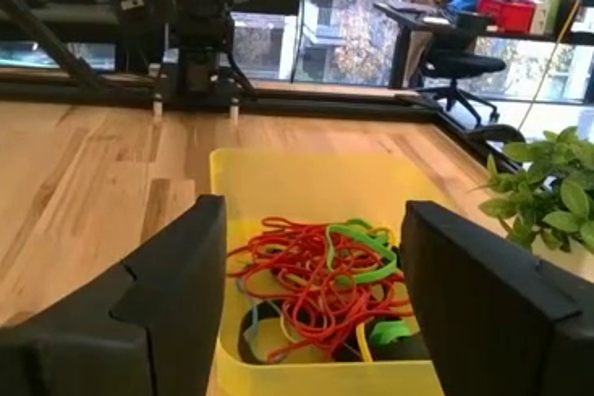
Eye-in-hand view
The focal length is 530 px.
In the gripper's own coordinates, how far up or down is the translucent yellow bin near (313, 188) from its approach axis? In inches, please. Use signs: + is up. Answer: -6.7
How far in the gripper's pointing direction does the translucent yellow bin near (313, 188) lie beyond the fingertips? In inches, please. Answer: 13.2
